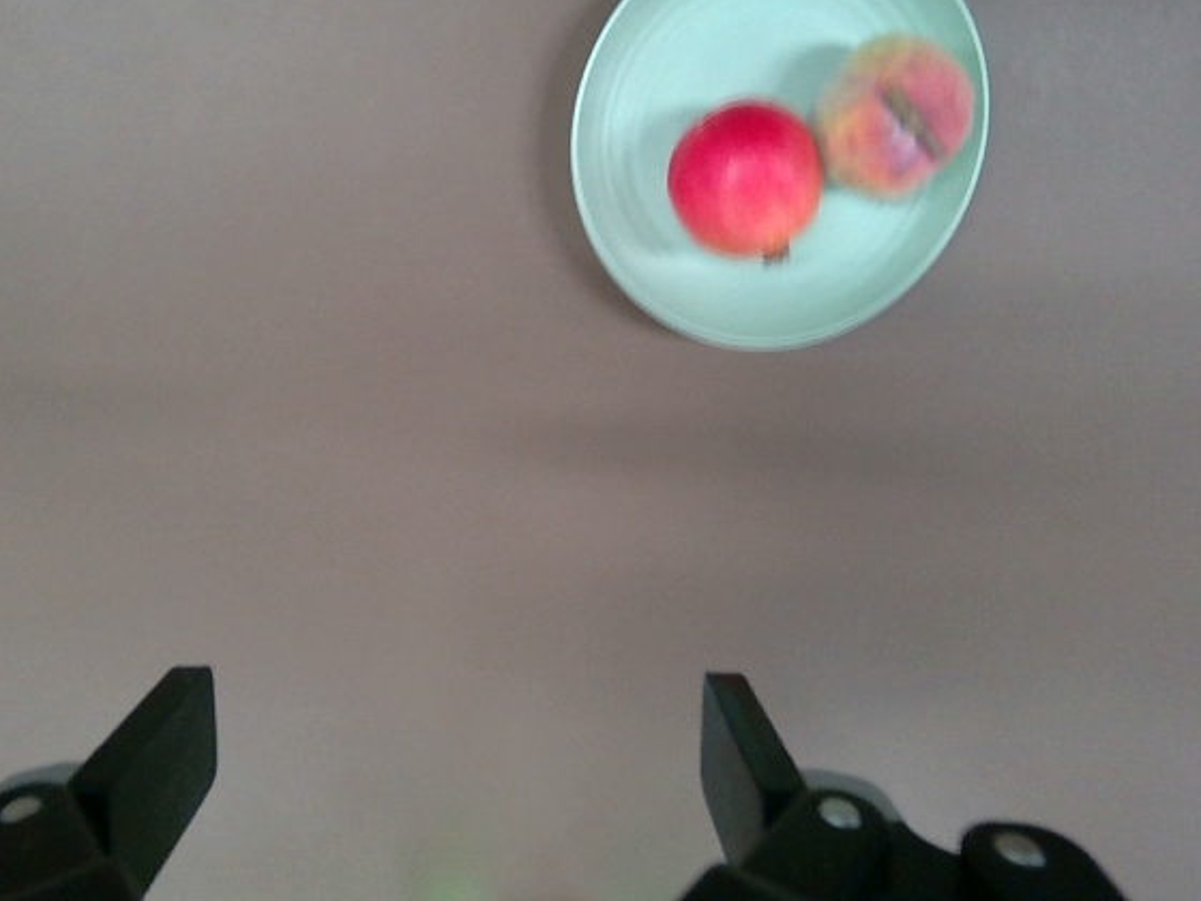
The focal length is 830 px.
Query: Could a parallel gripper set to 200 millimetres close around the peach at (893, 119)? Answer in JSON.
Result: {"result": true}
